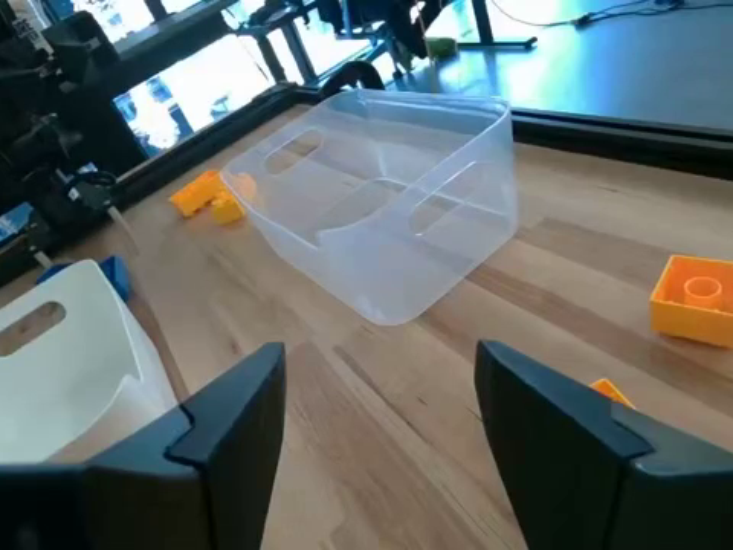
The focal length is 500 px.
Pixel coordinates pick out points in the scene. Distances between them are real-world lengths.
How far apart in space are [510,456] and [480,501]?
132 millimetres

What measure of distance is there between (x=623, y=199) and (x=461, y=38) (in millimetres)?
4078

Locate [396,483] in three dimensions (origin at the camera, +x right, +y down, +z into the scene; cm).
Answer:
(1.3, 9.4, 22.3)

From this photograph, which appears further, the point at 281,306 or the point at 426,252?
the point at 281,306

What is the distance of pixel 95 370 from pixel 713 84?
2.611m

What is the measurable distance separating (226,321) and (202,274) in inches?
3.53

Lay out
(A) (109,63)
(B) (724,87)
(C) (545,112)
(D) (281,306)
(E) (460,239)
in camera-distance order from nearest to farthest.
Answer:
1. (E) (460,239)
2. (D) (281,306)
3. (C) (545,112)
4. (A) (109,63)
5. (B) (724,87)

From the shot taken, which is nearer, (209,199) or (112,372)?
(112,372)

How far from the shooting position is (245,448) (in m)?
0.073

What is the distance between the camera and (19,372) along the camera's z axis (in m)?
0.346

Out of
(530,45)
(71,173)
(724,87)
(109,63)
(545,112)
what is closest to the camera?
(545,112)

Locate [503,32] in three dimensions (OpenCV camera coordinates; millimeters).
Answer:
(984, -1753, 3637)

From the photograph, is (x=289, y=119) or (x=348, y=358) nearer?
(x=348, y=358)

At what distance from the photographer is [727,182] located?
298 mm

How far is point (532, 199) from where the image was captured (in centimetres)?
35.0

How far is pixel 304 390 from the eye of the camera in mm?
286

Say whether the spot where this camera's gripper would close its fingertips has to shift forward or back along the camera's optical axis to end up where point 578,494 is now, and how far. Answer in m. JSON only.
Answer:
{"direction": "back", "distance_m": 0.039}

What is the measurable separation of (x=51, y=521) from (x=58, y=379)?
394 millimetres

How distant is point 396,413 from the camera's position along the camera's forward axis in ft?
0.829

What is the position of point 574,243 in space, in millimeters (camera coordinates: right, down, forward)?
(124, -19, 302)

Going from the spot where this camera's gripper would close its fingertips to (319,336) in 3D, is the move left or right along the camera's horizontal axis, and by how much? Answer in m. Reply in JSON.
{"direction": "left", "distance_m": 0.034}

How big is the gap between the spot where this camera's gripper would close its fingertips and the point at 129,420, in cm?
16.0

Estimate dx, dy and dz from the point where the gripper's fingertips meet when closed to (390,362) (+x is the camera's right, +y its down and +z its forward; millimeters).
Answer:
(9, 31, 171)

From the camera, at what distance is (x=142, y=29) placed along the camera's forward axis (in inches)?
41.60

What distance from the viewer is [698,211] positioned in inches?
11.34

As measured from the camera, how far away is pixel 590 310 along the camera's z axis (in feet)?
0.858

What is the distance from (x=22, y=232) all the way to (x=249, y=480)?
0.771 metres
